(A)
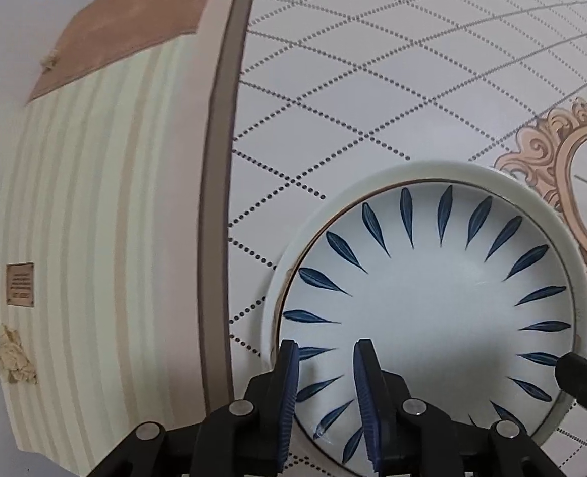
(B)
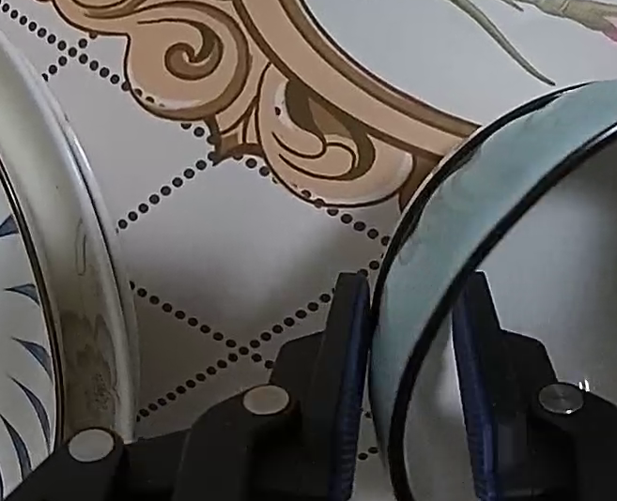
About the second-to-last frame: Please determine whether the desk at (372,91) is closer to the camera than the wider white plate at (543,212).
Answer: No
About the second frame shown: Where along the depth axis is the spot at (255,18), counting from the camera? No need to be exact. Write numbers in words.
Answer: Sixteen centimetres
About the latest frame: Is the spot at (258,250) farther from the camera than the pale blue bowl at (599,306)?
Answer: Yes
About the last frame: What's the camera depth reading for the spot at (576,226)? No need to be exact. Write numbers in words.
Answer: Thirteen centimetres
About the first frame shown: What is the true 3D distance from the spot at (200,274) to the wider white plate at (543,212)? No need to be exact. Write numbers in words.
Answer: Twenty-two centimetres
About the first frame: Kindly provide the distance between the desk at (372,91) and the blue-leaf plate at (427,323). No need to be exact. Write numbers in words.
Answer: Seventeen centimetres
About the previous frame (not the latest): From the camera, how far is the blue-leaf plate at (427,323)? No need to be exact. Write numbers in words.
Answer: Sixteen centimetres
